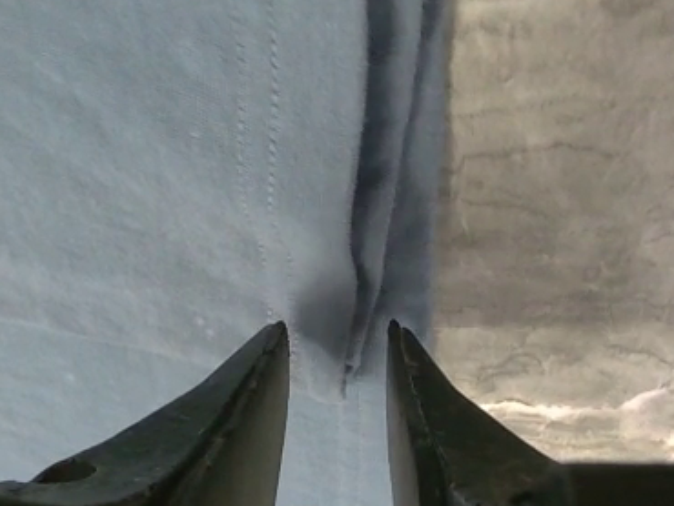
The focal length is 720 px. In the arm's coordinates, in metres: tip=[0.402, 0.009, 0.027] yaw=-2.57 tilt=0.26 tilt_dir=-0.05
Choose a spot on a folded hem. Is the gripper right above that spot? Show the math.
Folded hem: at (392, 93)
Going straight down, the gripper lands at: (345, 310)
Offset right in the image ≈ 0.010 m
Offset up in the image ≈ 0.054 m
Image right, in the arm's axes = (cos(yaw), sin(yaw)) = (cos(-2.57), sin(-2.57)) = (-0.841, -0.541)
Image up, in the arm's axes = (-sin(yaw), cos(yaw)) = (0.541, -0.841)
Move = offset right · image right + offset up · image up = 0.010 · (-0.841, -0.541) + 0.054 · (0.541, -0.841) = (0.021, -0.051) m
New position = tip + move = (0.402, 0.009) + (0.021, -0.051) = (0.423, -0.042) m
Length of the move = √(0.021² + (-0.051)²) = 0.055 m
Lined up (within 0.02 m)? 0.055 ≥ 0.02, so no
